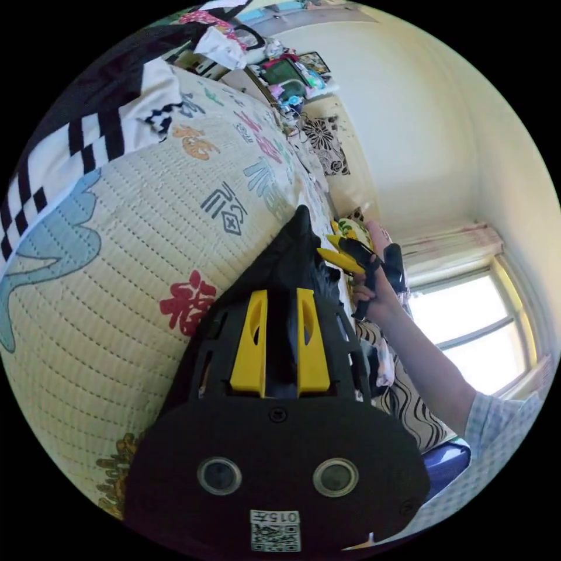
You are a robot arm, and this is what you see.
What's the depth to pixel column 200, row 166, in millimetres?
Depth: 145 mm.
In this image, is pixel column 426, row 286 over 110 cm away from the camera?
yes
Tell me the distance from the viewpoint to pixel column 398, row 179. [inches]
I'd say 58.7 in.
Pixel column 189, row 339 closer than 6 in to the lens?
yes
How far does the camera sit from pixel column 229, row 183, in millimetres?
Its depth is about 190 mm.
